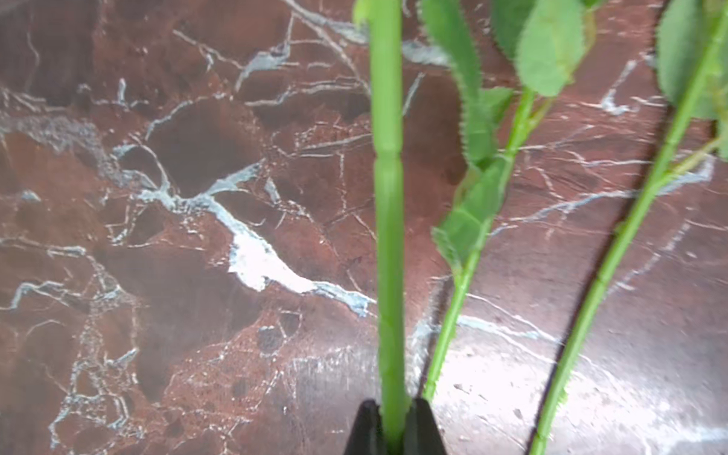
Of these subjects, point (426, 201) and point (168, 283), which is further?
point (168, 283)

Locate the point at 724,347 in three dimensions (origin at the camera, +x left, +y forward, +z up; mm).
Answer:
(-148, 161, -46)

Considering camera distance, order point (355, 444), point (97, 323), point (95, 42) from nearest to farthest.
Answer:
point (355, 444) → point (95, 42) → point (97, 323)

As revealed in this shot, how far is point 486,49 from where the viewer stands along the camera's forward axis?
0.16 meters

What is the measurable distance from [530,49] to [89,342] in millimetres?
225

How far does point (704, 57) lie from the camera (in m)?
0.14

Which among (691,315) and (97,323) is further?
(97,323)

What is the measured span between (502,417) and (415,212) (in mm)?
91

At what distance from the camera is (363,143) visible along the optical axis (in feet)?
0.56

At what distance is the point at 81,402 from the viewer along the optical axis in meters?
0.21

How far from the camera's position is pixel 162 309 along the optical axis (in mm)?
199

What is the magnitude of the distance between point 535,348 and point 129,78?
8.22 inches

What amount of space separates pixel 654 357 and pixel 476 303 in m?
0.08

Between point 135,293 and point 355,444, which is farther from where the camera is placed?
point 135,293

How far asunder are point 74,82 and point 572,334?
241 mm

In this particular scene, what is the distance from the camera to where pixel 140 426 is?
0.691 ft

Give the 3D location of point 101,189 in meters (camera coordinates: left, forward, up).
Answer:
(0.119, 0.194, 0.017)

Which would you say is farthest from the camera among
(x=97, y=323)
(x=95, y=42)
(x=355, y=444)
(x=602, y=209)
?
(x=97, y=323)

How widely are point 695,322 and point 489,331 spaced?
0.274 feet

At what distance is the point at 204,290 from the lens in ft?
0.64

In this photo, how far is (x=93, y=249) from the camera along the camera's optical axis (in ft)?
0.66

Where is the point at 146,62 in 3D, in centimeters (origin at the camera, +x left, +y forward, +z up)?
(9.5, 18.1, 6.9)

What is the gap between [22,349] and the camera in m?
0.21
